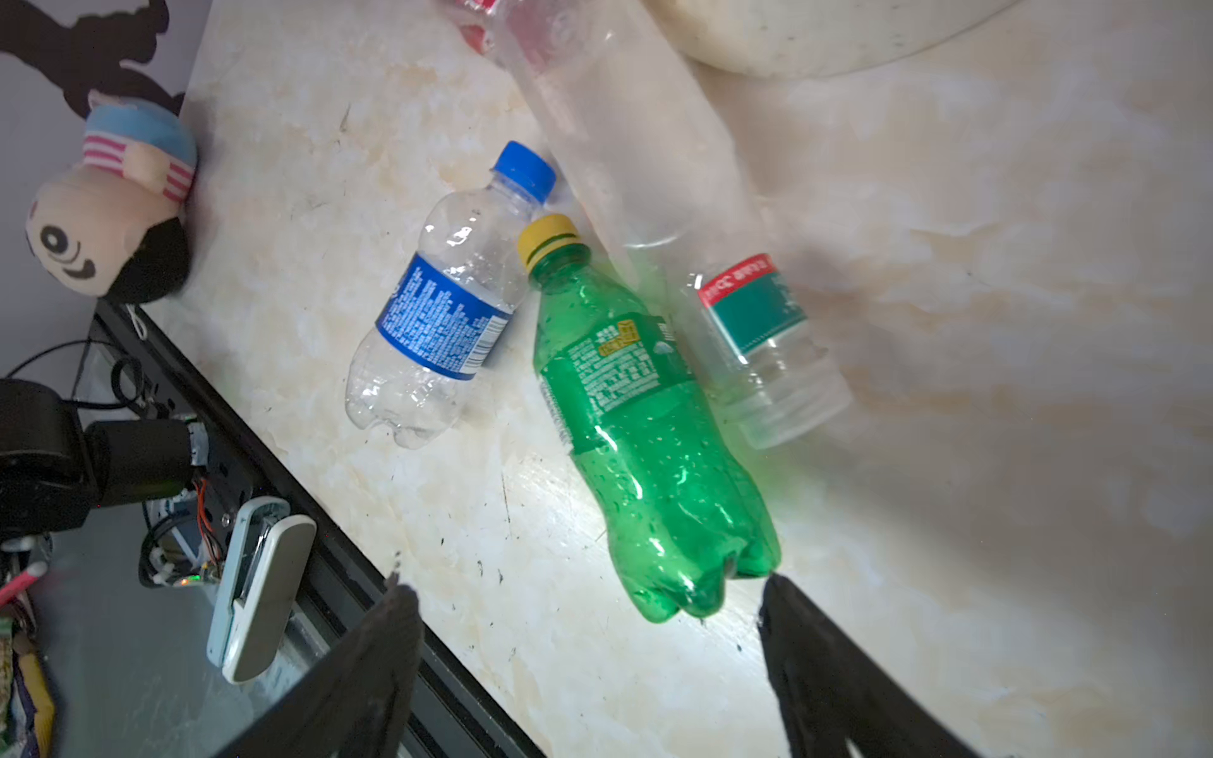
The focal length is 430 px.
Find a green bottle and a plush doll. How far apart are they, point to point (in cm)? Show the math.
Green bottle: pixel (688, 522), depth ≈ 14.9 cm
Plush doll: pixel (103, 225), depth ≈ 35.5 cm
Offset across the image ≈ 47.1 cm
Depth offset = 35.5 − 14.9 = 20.6 cm
Straight-line distance = √(offset across the image² + depth offset²) = √(47.1² + 20.6²) = 51.4 cm
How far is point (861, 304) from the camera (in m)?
0.17
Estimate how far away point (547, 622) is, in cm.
22.5
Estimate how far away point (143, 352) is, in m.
0.44
